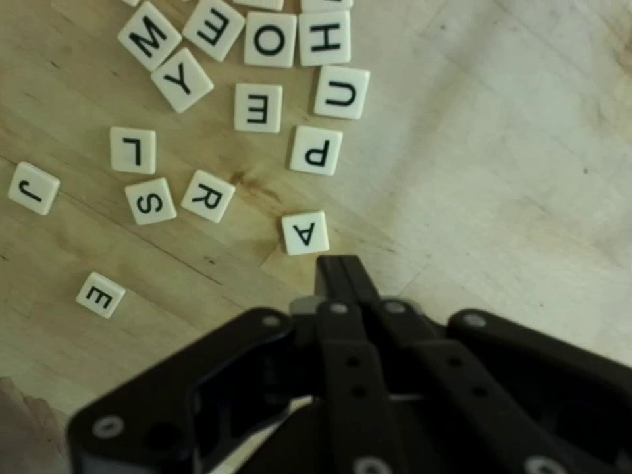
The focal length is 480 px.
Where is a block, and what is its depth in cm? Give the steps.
Location: (342, 81)
Edges: (337, 117), (345, 67)
Size in the image = √((345 − 337)² + (117 − 67)²) = 51 px
Physical size ≈ 1.9 cm
Distance from the camera = focal length × physical size / size in the image = 480 × 1.9 / 51 = 17.9 cm
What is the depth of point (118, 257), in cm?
22.9
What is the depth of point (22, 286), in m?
0.240
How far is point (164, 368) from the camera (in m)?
0.102
